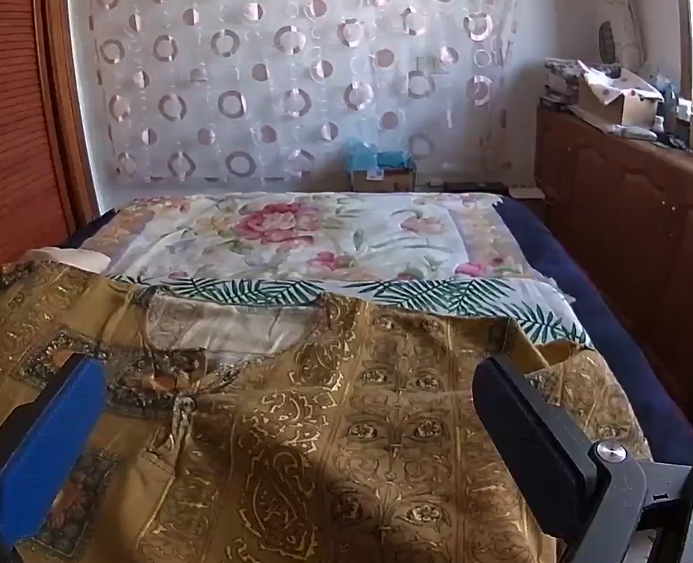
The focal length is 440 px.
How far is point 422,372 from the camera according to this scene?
372mm

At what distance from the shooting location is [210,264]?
109.0 cm

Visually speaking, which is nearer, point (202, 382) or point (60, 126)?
point (202, 382)

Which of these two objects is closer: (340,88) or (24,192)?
(24,192)

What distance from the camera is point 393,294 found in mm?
482

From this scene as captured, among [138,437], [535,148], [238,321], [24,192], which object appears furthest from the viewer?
[535,148]

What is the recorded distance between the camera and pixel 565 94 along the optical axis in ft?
5.751

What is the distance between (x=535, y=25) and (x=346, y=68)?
102.1 cm

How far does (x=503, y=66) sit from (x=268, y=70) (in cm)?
117.2

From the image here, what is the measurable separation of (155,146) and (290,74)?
0.818 m

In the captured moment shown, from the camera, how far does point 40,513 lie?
6.1 centimetres

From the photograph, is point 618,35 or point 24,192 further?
point 618,35

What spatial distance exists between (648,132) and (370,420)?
1647 millimetres

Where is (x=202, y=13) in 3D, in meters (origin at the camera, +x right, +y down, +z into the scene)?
(-0.677, -1.303, 1.761)

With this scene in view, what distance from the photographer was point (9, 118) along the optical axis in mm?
916

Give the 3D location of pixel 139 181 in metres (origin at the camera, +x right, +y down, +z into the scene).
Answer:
(-1.131, -0.537, 2.177)

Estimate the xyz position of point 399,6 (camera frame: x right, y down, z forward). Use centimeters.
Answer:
(28.8, -128.0, 177.2)

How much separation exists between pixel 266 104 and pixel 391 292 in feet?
5.918

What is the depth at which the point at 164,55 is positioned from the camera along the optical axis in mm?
1854

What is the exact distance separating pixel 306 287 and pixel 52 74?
4.122 ft

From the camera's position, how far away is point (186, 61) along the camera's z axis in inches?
73.92

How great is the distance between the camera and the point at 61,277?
428mm

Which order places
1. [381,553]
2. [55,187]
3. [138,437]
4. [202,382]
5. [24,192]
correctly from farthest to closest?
1. [55,187]
2. [24,192]
3. [202,382]
4. [138,437]
5. [381,553]
